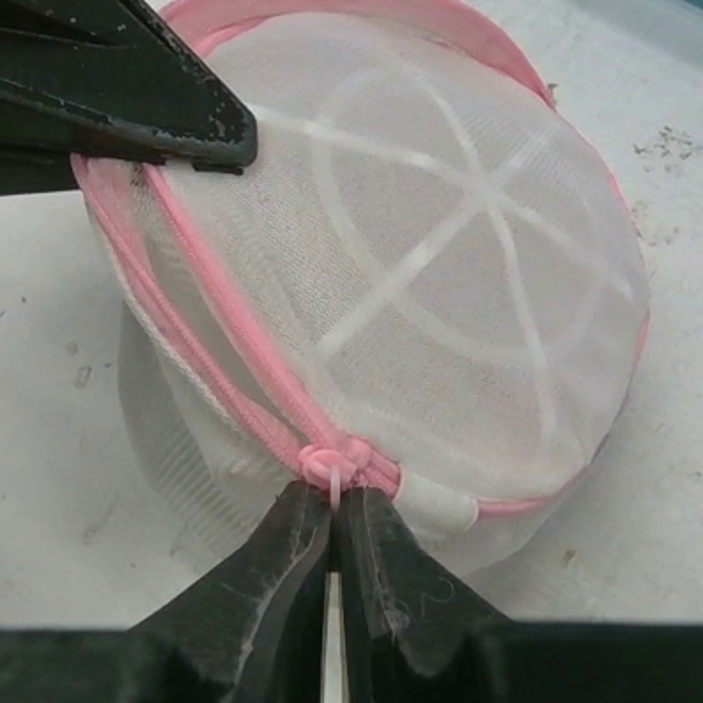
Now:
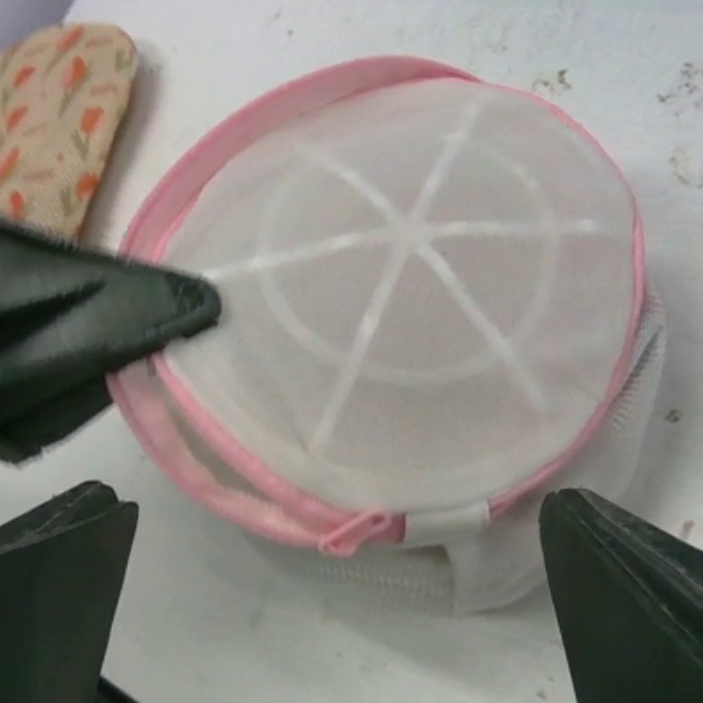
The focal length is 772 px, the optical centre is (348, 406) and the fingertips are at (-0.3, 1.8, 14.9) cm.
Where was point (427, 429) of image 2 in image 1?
[440, 397]
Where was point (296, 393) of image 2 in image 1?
[313, 287]
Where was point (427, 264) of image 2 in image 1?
[495, 232]
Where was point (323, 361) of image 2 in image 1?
[357, 268]
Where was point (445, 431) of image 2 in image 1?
[456, 408]
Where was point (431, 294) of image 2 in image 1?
[488, 263]
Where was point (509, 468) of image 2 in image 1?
[503, 481]
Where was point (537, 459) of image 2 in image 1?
[528, 487]
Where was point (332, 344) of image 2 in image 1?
[373, 255]
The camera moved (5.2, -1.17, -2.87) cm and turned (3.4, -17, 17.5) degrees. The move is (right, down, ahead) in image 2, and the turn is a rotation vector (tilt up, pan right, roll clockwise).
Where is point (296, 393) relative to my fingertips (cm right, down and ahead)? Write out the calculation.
Same point in image 1: (313, 287)
Lens distortion: small
Without the rotation = (313, 287) rotated by (-3.4, 17, -17.5) degrees = (514, 312)
Disparity in x = 514 − 296 = 218 px
Pixels from centre = 514 − 348 = 166 px
Depth = (focal length × move right − pixels from centre × move ahead) / disparity = (772 × 5.2 − 166 × (-2.87)) / 218 = (4014.4 − (-476.42)) / 218 = 4490.82 / 218 = 20.6 cm
Right of the camera = (x − centre x) × depth / focal length = (296 − 348) × 20.6 / 772 = -1.4 cm
Down from the camera = (y − centre y) × depth / focal length = (393 − 406) × 20.6 / 772 = -0.3 cm
From the fingertips = (right, down, depth) − fingertips = (-1.4, -0.3, 20.6) − (-0.3, 1.8, 14.9) = (-1.1, -2.1, 5.7) cm
Between the fingers? no
